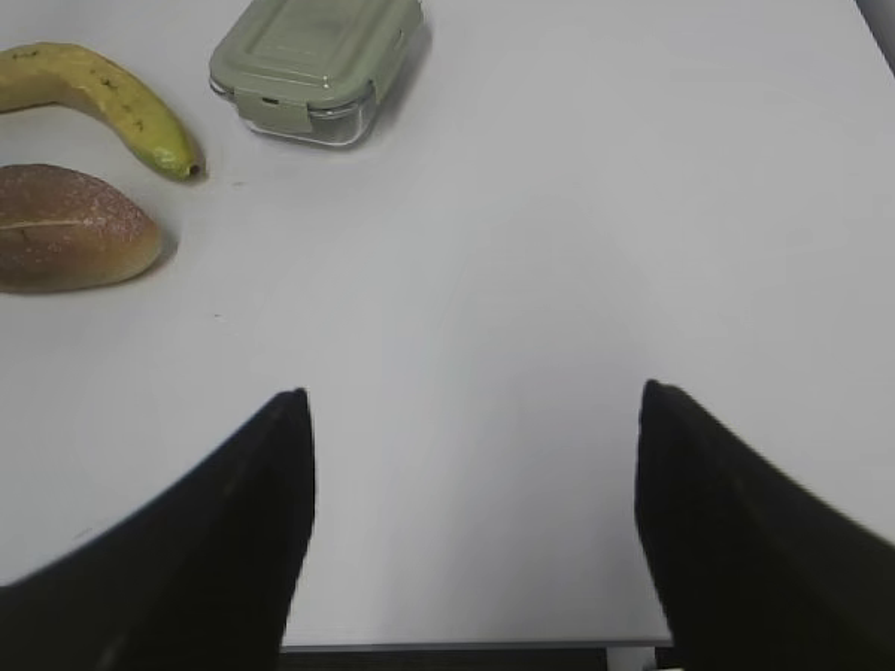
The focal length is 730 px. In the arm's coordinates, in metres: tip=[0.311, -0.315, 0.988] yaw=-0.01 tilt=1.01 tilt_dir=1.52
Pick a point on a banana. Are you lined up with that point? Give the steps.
Banana: at (105, 91)
Spot straight below the gripper: (432, 642)
Error right in the picture ≈ -0.208 m
Error up in the picture ≈ 0.312 m
Picture right, in the arm's axes = (cos(yaw), sin(yaw)) = (cos(-0.01), sin(-0.01)) = (1.000, -0.010)
Picture up, in the arm's axes = (-sin(yaw), cos(yaw)) = (0.010, 1.000)
Move = error right × picture right + error up × picture up = -0.208 × (1.000, -0.010) + 0.312 × (0.010, 1.000) = (-0.205, 0.314) m
Goal = tip + move = (0.311, -0.315) + (-0.205, 0.314) = (0.106, -0.001) m
Length of the move = √((-0.205)² + 0.314²) = 0.375 m
Lined up (within 0.02 m)? 0.375 ≥ 0.02, so no
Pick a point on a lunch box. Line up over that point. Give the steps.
Lunch box: at (316, 46)
Spot straight below the gripper: (432, 642)
Error right in the picture ≈ -0.076 m
Error up in the picture ≈ 0.320 m
Picture right, in the arm's axes = (cos(yaw), sin(yaw)) = (cos(-0.01), sin(-0.01)) = (1.000, -0.010)
Picture up, in the arm's axes = (-sin(yaw), cos(yaw)) = (0.010, 1.000)
Move = error right × picture right + error up × picture up = -0.076 × (1.000, -0.010) + 0.320 × (0.010, 1.000) = (-0.073, 0.321) m
Goal = tip + move = (0.311, -0.315) + (-0.073, 0.321) = (0.238, 0.006) m
Length of the move = √((-0.073)² + 0.321²) = 0.329 m
Lined up before moving (within 0.02 m)? 0.329 ≥ 0.02, so no
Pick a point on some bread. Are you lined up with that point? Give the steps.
Bread: at (69, 227)
Spot straight below the gripper: (432, 642)
Error right in the picture ≈ -0.189 m
Error up in the picture ≈ 0.191 m
Picture right, in the arm's axes = (cos(yaw), sin(yaw)) = (cos(-0.01), sin(-0.01)) = (1.000, -0.010)
Picture up, in the arm's axes = (-sin(yaw), cos(yaw)) = (0.010, 1.000)
Move = error right × picture right + error up × picture up = -0.189 × (1.000, -0.010) + 0.191 × (0.010, 1.000) = (-0.187, 0.193) m
Goal = tip + move = (0.311, -0.315) + (-0.187, 0.193) = (0.124, -0.122) m
Length of the move = √((-0.187)² + 0.193²) = 0.269 m
Lined up (within 0.02 m)? 0.269 ≥ 0.02, so no
